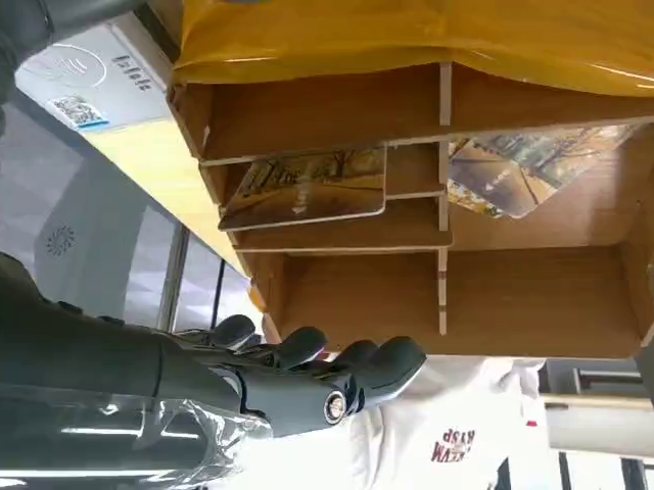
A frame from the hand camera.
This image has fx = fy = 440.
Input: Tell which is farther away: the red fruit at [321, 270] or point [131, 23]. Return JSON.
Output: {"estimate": null}
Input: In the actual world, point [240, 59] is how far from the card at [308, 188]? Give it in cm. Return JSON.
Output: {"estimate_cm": 5.5}
